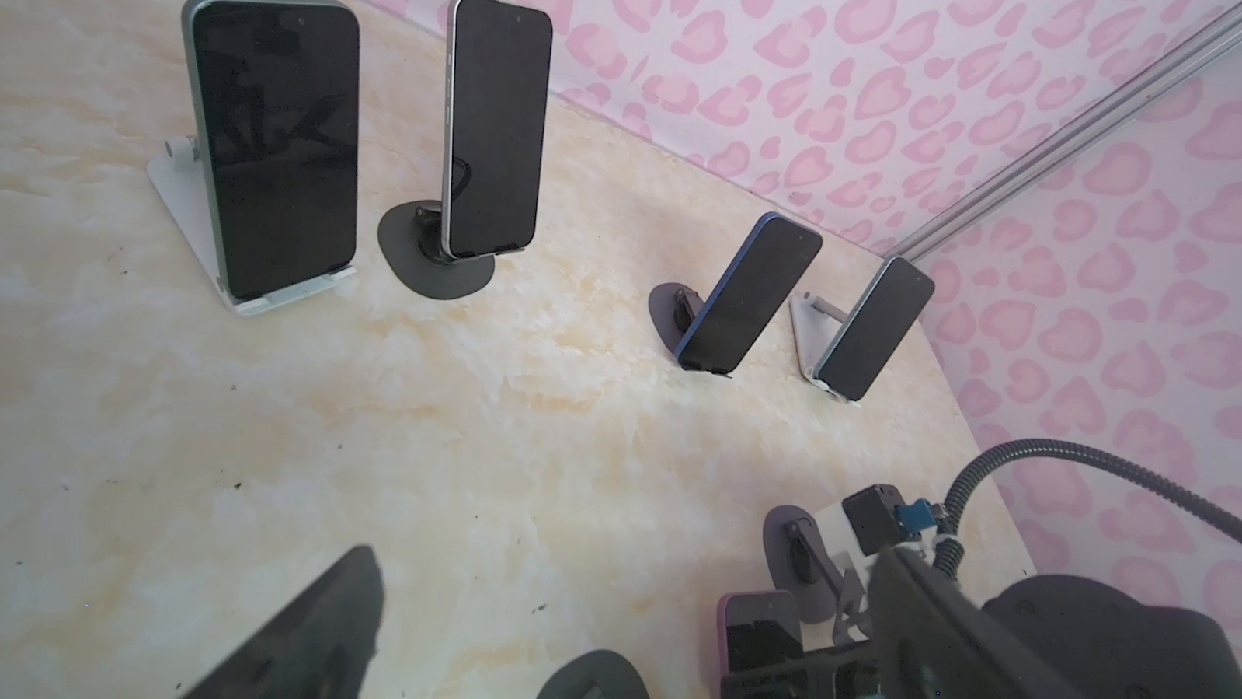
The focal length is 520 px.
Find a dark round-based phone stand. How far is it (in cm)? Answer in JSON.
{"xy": [440, 277], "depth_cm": 37.9}
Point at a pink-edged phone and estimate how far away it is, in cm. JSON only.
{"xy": [756, 620], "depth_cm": 34.7}
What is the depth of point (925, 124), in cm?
73.0
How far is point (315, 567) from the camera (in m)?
0.255
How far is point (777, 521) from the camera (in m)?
0.443
